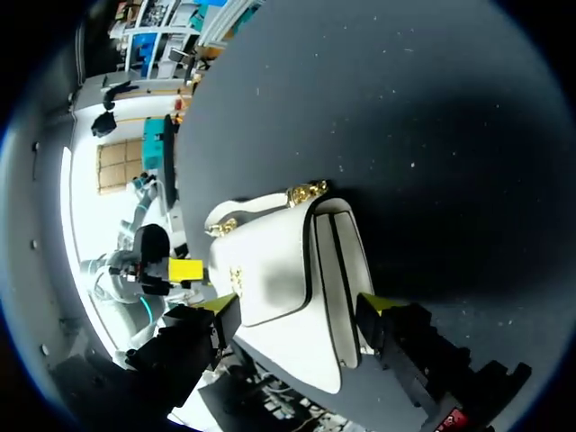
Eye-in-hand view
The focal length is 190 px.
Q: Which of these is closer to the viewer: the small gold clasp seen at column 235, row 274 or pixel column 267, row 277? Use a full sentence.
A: Between the small gold clasp seen at column 235, row 274 and pixel column 267, row 277, the one closer to the camera is pixel column 267, row 277.
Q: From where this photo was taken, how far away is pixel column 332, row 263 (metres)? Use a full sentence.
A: The range from the camera to pixel column 332, row 263 is 0.116 metres.
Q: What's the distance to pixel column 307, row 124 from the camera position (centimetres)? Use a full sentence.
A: Relative to the camera, pixel column 307, row 124 sits at a depth of 14.2 centimetres.
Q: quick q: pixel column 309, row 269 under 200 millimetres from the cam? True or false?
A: True.
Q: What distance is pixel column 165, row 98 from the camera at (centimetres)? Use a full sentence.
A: Measured from the camera, pixel column 165, row 98 is 208.9 centimetres away.
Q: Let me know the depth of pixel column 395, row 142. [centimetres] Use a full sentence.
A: The z-distance from the camera to pixel column 395, row 142 is 9.7 centimetres.
